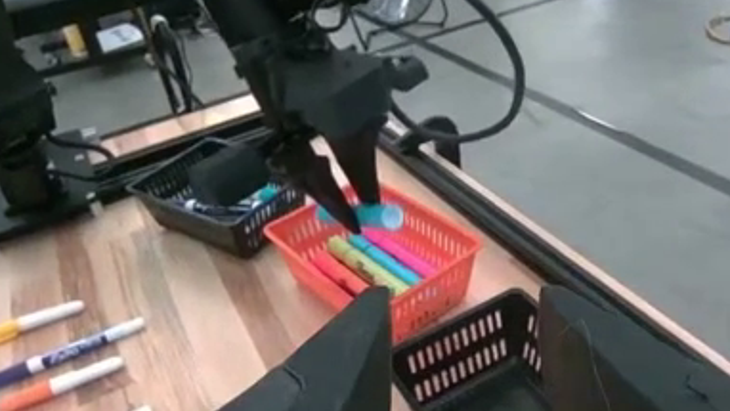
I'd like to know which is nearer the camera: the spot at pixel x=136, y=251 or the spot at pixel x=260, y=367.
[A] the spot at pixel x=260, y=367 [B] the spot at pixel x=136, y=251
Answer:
[A] the spot at pixel x=260, y=367
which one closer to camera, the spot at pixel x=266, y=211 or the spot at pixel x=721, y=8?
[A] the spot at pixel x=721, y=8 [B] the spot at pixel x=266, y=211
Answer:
[B] the spot at pixel x=266, y=211
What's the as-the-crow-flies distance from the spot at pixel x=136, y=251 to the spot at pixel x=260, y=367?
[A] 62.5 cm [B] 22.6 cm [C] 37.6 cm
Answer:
[B] 22.6 cm
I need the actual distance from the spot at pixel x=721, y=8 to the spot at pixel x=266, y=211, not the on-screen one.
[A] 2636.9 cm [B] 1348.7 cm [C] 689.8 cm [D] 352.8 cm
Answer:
[D] 352.8 cm
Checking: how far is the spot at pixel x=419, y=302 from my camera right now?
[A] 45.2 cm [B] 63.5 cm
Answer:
[A] 45.2 cm
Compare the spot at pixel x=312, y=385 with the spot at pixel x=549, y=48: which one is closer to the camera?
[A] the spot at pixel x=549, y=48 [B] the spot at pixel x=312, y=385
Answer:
[B] the spot at pixel x=312, y=385
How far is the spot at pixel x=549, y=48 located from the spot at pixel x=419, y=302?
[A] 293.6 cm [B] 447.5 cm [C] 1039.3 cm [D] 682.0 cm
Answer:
[A] 293.6 cm
